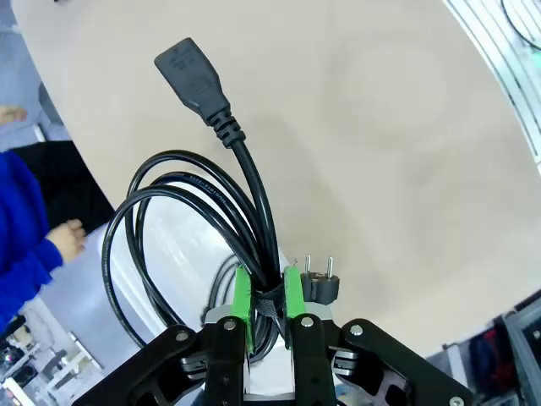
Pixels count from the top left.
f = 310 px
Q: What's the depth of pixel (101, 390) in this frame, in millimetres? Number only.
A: 72
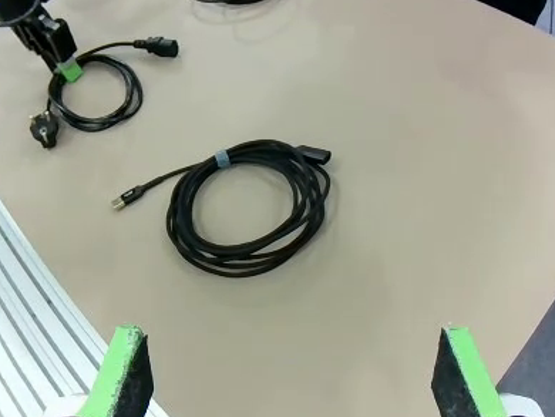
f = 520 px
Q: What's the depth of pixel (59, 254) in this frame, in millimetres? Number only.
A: 498
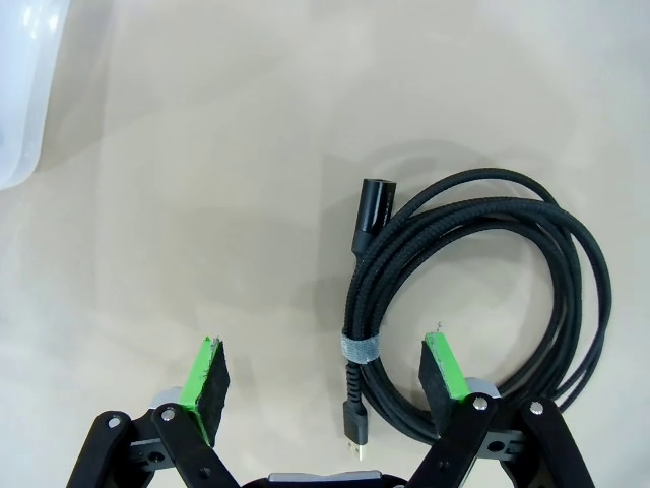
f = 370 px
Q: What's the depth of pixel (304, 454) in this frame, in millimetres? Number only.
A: 187
